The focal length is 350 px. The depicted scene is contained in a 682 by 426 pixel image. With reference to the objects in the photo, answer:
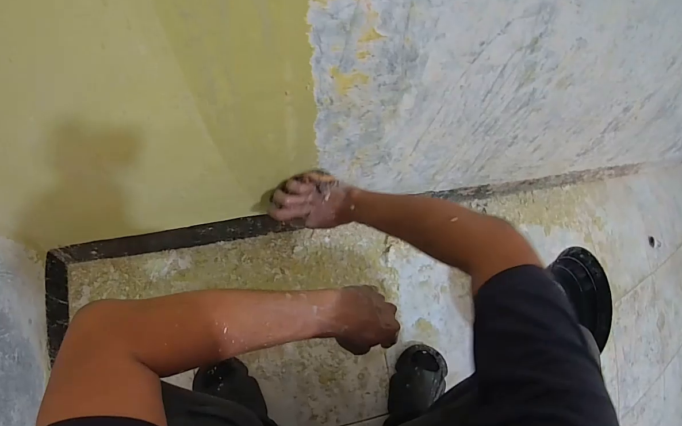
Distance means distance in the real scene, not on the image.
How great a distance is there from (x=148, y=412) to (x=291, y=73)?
0.334 m

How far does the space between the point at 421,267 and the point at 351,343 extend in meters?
0.428

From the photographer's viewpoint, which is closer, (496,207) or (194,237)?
(194,237)

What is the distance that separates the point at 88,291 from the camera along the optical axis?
62.1cm

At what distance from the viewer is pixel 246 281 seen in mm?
704

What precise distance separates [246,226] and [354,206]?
0.270 m

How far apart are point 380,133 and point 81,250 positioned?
644mm

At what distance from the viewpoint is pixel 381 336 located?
398 mm

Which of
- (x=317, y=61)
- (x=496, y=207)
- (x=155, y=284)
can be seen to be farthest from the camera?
(x=496, y=207)

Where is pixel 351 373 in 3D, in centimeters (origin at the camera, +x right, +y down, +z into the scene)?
(3.5, 32.6, 67.2)

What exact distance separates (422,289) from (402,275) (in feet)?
0.196

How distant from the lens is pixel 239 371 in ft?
2.007

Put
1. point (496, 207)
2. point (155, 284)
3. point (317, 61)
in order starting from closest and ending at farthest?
1. point (317, 61)
2. point (155, 284)
3. point (496, 207)

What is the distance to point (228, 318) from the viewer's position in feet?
0.913

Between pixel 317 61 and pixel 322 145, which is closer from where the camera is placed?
pixel 317 61

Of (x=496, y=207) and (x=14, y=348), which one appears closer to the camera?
(x=14, y=348)

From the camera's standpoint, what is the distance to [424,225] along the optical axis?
1.363 ft

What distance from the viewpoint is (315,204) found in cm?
54.7

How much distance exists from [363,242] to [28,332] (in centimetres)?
72.2

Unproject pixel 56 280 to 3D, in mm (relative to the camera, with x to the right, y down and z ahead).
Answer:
(-605, 152, 569)

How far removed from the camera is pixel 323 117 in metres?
0.431

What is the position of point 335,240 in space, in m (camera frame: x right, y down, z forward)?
(-0.012, 0.059, 0.769)

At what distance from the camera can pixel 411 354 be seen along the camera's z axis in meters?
0.684
